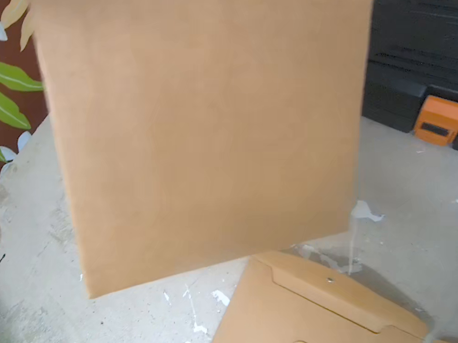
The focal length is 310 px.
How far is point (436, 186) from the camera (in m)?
0.327
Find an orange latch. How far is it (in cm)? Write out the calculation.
Location: (442, 114)
Opposite edges: (434, 144), (448, 100)
Size in the image = sqrt((448 - 434)^2 + (144 - 100)^2) = 46 px
Physical size ≈ 4.8 cm
Distance from the camera = focal length * physical size / size in the image = 310 * 4.8 / 46 = 32.3 cm
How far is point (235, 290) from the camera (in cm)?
35.2
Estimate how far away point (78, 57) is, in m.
0.131
